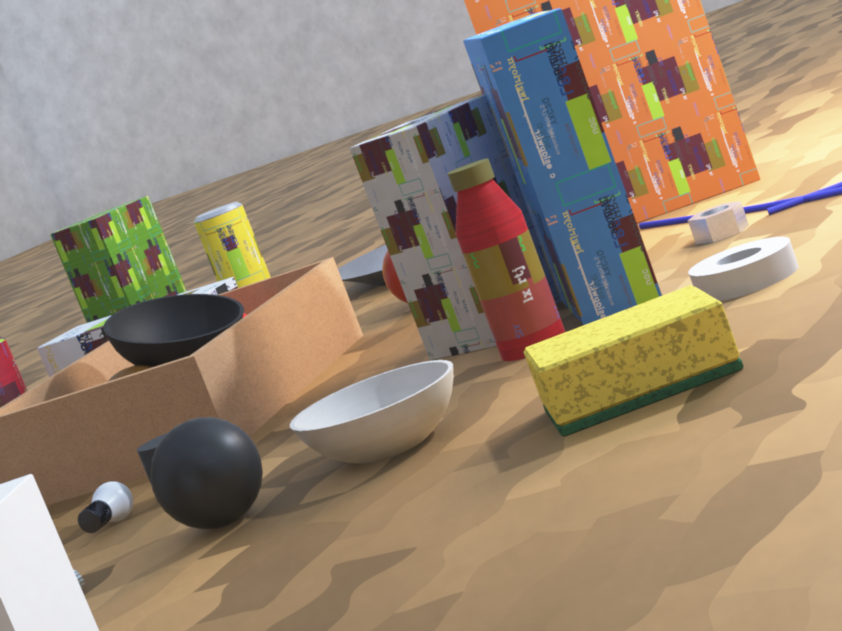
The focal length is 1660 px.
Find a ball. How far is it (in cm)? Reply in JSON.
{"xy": [206, 472], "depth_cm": 96.0}
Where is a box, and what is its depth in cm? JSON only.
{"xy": [563, 165], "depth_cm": 115.1}
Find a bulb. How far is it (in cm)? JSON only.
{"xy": [106, 507], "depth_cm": 108.7}
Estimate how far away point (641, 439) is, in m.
0.852
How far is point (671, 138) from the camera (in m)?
1.496
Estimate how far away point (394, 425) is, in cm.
98.1
